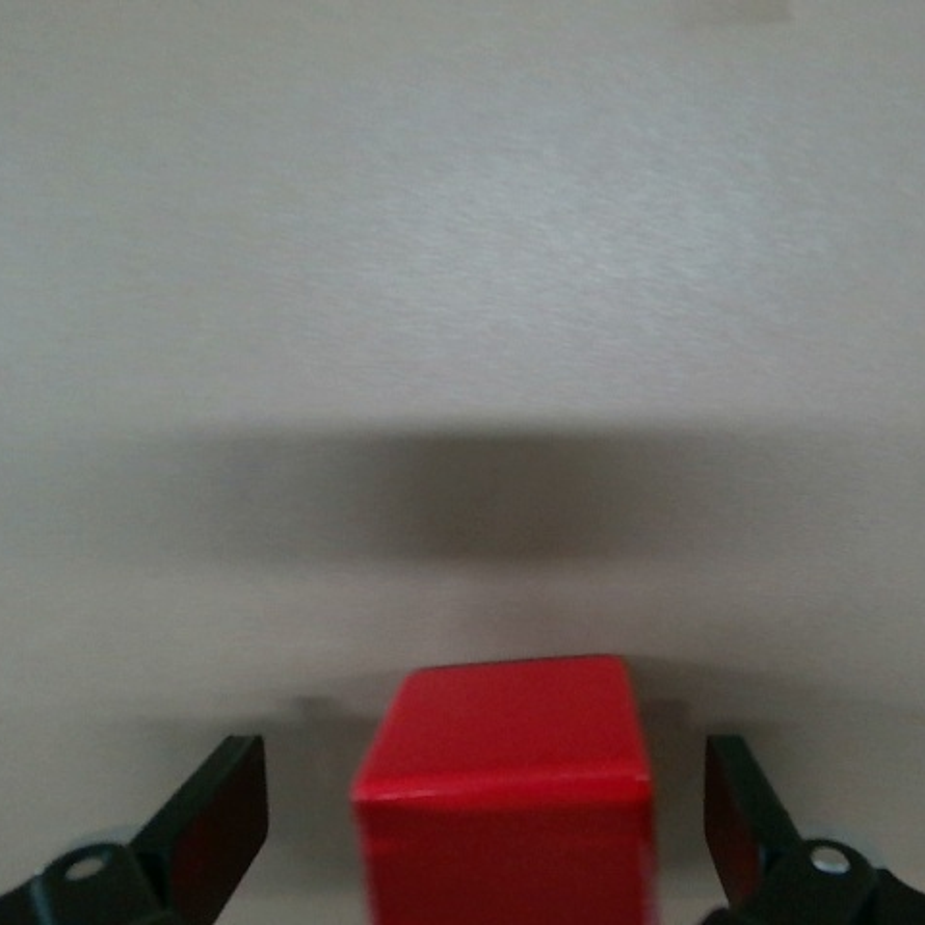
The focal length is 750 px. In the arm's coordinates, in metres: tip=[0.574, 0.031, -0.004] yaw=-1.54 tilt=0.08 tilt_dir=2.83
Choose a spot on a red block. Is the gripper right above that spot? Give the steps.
Red block: at (505, 791)
Going straight down, the gripper lands at: (487, 753)
Offset right in the image: about 0.008 m
Offset up in the image: about 0.019 m, ignoring height (the point only appears below the landing spot because of the viewpoint)
Image right, in the arm's axes = (cos(yaw), sin(yaw)) = (cos(-1.54), sin(-1.54)) = (0.031, -1.000)
Image up, in the arm's axes = (-sin(yaw), cos(yaw)) = (1.000, 0.031)
Move = offset right * image right + offset up * image up = 0.008 * (0.031, -1.000) + 0.019 * (1.000, 0.031) = (0.019, -0.007) m
Target = tip + move = (0.574, 0.031) + (0.019, -0.007) = (0.593, 0.024) m
Length of the move = sqrt(0.019^2 + (-0.007)^2) = 0.02025 m
Lined up (within 0.02 m)? 0.02025 >= 0.02, so no
